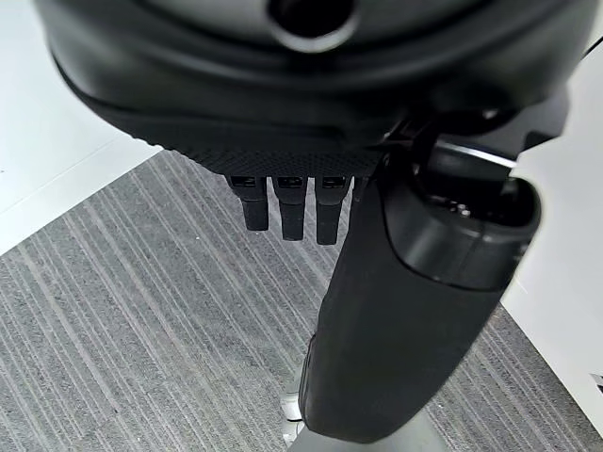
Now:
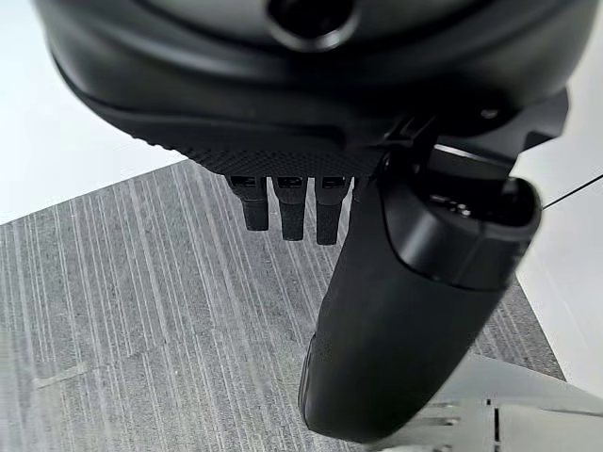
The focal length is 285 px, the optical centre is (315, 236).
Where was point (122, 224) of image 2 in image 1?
[25, 298]
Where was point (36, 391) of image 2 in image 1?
out of view
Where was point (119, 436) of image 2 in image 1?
out of view
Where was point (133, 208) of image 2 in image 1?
[32, 277]
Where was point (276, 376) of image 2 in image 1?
[247, 407]
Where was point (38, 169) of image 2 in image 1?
out of view
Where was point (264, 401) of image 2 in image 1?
[241, 436]
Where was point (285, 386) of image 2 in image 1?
[259, 414]
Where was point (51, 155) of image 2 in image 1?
out of view
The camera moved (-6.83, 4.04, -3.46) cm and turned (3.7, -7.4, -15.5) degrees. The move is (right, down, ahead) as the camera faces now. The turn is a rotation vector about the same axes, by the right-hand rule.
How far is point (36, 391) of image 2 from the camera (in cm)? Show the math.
Same point in image 1: out of view, so can't triangulate
Depth by eye ≈ 56.9 cm
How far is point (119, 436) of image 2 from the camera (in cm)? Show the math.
Same point in image 1: out of view, so can't triangulate
Depth by eye ≈ 54.9 cm
